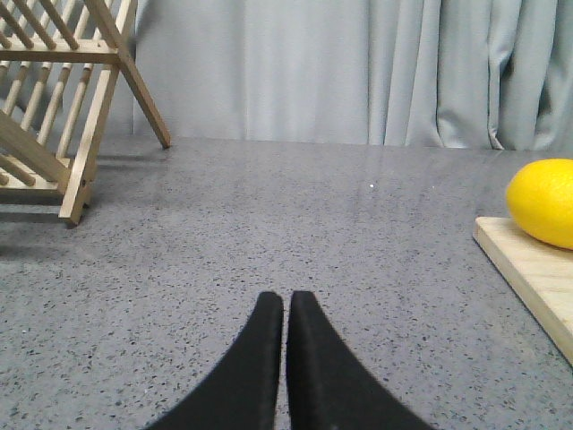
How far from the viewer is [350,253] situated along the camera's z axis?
356 millimetres

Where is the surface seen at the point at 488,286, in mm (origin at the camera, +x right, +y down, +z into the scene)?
(143, 63, 316)

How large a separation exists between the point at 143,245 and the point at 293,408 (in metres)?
0.286

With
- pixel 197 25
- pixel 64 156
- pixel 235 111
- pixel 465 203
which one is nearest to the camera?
pixel 64 156

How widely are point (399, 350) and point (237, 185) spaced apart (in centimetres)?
29.5

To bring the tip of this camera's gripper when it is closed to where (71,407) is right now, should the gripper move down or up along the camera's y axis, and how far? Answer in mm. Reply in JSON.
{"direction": "down", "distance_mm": 65}

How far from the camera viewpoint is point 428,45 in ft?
2.071

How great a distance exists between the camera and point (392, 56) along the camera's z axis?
65.7cm

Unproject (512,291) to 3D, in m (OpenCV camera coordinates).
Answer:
(0.157, 0.066, 0.310)

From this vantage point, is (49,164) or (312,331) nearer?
(312,331)

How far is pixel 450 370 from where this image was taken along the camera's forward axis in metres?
0.237

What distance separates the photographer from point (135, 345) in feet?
0.817

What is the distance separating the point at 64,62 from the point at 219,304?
0.322 m

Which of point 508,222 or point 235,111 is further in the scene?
point 235,111

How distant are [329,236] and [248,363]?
308 millimetres

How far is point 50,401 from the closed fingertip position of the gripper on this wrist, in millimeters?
160

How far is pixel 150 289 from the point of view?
0.301 metres

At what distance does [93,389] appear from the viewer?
219 mm

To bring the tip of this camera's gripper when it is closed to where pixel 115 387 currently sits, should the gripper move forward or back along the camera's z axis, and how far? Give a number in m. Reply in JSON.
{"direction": "forward", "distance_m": 0.104}

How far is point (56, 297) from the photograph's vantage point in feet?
0.952

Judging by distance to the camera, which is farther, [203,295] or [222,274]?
[222,274]

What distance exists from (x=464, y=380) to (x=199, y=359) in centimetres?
13.9

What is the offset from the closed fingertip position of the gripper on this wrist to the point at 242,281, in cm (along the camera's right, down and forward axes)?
(-3.1, 2.7, 19.7)

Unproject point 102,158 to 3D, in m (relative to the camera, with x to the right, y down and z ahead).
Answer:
(-0.245, -0.052, 0.591)

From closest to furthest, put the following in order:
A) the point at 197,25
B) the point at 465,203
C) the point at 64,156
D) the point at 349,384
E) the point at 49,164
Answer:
the point at 349,384, the point at 49,164, the point at 64,156, the point at 465,203, the point at 197,25

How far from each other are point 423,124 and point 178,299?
509 mm

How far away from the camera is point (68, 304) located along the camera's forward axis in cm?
28.4
